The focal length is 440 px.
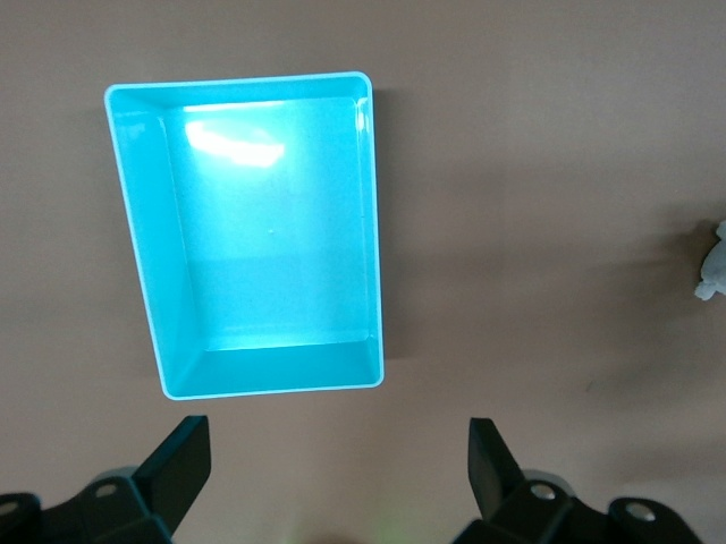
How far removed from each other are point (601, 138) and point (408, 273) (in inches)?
11.08

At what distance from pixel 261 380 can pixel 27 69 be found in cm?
42.1

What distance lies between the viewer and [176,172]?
19.95 inches

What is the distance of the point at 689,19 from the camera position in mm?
491

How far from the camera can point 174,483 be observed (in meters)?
0.124

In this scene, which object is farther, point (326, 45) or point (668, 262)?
point (668, 262)

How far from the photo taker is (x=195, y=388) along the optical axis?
0.493m

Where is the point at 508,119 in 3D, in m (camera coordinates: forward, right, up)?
(0.510, 0.166, 0.184)

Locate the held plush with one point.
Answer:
(711,262)

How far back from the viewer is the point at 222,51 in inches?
18.68

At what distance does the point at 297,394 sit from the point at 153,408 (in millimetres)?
195

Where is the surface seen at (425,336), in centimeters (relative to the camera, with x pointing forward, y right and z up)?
(58.1, 7.8, -7.8)

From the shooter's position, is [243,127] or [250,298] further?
[250,298]

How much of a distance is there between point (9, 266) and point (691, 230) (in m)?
0.852

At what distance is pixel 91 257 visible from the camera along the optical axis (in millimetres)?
529

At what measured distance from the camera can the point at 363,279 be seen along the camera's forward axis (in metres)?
0.556

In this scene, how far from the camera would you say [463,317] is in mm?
577

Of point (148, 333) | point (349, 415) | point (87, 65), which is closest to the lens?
point (87, 65)

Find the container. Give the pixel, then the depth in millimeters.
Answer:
(267, 227), 531 millimeters
